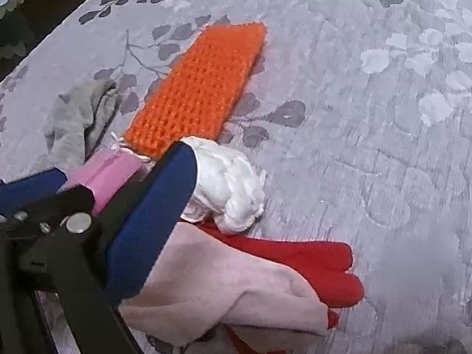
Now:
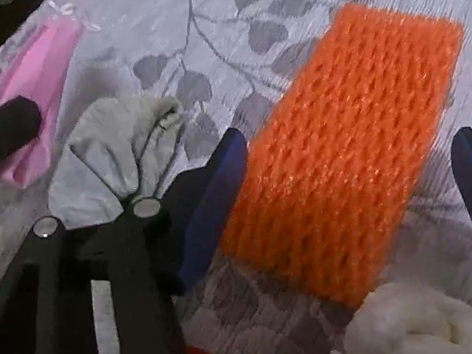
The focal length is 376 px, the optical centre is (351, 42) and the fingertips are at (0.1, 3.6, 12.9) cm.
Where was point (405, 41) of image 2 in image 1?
[233, 38]
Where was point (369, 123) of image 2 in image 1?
[208, 81]
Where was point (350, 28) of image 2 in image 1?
[205, 37]
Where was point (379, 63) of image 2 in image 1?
[218, 52]
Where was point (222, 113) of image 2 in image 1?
[142, 91]
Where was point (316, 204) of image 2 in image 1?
[177, 119]
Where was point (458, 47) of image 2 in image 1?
[263, 37]
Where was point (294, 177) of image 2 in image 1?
[170, 107]
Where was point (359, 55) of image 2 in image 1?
[208, 50]
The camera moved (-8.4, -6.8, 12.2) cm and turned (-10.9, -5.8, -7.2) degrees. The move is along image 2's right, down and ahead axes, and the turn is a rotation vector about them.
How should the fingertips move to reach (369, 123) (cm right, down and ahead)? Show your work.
Match in image 1: (208, 81)
Lens distortion: small
Corrected for the turn = (208, 81) rotated by (10.9, 5.8, 7.2) degrees = (251, -6)
Parallax in y = -6 - 123 = -129 px
Pixels from centre = -6 - 42 = -48 px
Depth = (focal length * move down - pixels from centre * move ahead) / parallax = (376 * (-6.8) - (-48) * 12.2) / (-129) = (-2556.8 - (-585.6)) / (-129) = -1971.2 / (-129) = 15.3 cm
Right of the camera = (x - centre x) * depth / focal length = (369 - 351) * 15.3 / 376 = 0.7 cm
Down from the camera = (y - centre y) * depth / focal length = (123 - 42) * 15.3 / 376 = 3.3 cm
Offset = (right, down, depth) - fingertips = (0.7, 3.3, 15.3) - (0.1, 3.6, 12.9) = (0.6, -0.3, 2.4) cm
Would the fingertips close on that exact spot? no
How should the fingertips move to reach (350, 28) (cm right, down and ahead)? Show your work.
Match in image 1: (205, 37)
Lens distortion: too large to triangulate
Estimated depth ~ 17.5 cm
Right of the camera = (x - centre x) * depth / focal length = (350 - 351) * 17.5 / 376 = 0.0 cm
Down from the camera = (y - centre y) * depth / focal length = (28 - 42) * 17.5 / 376 = -0.7 cm
Offset = (right, down, depth) - fingertips = (0.0, -0.7, 17.5) - (0.1, 3.6, 12.9) = (-0.1, -4.3, 4.6) cm
Would the fingertips close on that exact spot? no
